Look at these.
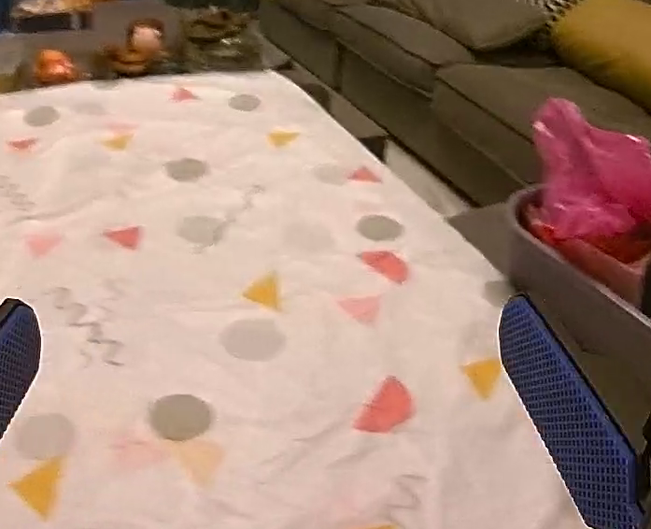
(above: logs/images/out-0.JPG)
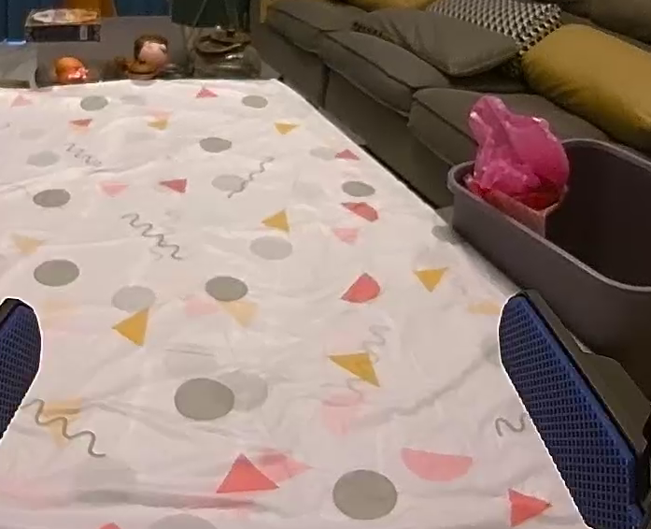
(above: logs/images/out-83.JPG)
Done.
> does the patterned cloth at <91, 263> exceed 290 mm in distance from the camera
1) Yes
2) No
1
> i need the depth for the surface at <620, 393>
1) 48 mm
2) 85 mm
2
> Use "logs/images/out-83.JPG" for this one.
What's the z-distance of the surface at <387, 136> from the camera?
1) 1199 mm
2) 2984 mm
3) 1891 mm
3
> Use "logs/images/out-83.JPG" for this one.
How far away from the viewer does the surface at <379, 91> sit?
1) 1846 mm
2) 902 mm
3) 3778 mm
1
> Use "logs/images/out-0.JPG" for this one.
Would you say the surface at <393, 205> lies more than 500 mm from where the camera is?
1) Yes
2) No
2
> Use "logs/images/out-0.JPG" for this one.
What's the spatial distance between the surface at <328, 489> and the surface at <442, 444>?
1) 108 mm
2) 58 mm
2
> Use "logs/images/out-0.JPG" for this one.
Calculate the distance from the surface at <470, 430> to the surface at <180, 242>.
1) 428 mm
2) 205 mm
2
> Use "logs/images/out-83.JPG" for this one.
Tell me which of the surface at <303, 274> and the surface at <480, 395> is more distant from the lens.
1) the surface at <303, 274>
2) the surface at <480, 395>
1
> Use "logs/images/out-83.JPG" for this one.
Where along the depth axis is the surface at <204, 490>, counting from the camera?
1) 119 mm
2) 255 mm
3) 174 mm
2
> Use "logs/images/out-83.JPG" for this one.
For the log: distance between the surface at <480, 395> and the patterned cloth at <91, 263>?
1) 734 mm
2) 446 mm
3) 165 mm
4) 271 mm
4
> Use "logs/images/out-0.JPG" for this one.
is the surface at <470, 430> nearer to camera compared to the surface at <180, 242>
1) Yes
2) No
1
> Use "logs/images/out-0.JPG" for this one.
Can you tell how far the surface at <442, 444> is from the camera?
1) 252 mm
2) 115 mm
1
